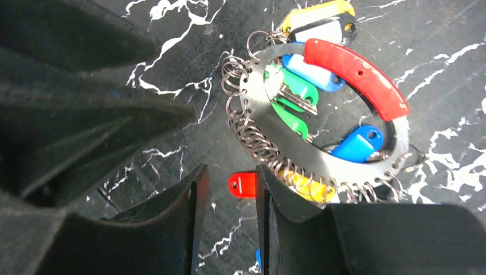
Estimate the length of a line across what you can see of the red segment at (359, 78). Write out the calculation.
True span ≈ 8.2 cm
Endpoints: (308, 40), (407, 114)
Apparent span = √((407 - 308)² + (114 - 40)²) = 124 px
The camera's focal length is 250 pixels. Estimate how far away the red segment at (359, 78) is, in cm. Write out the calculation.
Depth = focal length × true span / apparent span = 250 × 8.2 / 124 = 16.5 cm
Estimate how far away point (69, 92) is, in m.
0.078
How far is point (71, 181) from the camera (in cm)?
10.8
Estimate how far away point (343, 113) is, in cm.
18.7
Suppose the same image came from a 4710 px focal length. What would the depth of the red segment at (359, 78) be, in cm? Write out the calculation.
Depth = focal length × true span / apparent span = 4710 × 8.2 / 124 = 311.5 cm
